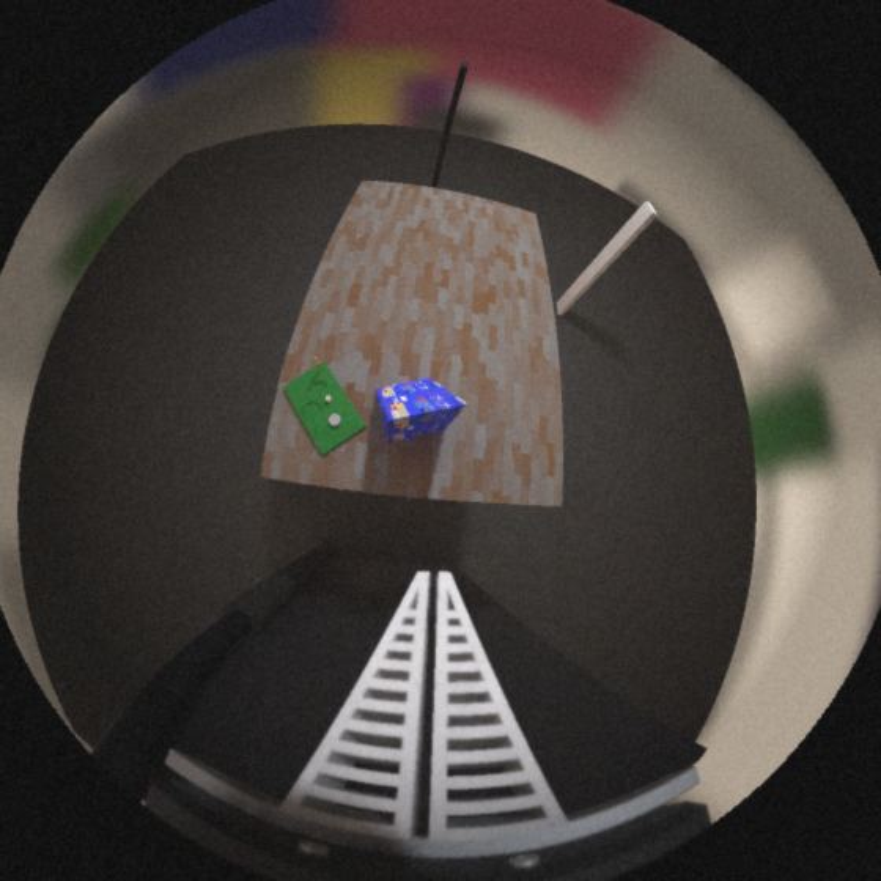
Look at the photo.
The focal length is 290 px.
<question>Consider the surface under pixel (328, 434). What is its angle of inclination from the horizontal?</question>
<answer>1 degree</answer>
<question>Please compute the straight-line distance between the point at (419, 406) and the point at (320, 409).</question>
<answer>24 cm</answer>
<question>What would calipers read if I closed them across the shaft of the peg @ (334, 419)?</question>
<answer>2 cm</answer>
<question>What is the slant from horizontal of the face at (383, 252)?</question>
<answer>0 degrees</answer>
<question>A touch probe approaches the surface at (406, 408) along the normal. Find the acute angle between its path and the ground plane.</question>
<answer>35 degrees</answer>
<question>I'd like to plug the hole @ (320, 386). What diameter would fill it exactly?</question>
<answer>3 cm</answer>
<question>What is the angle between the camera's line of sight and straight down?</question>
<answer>15 degrees</answer>
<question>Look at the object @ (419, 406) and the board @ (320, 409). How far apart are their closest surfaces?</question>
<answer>3 cm</answer>
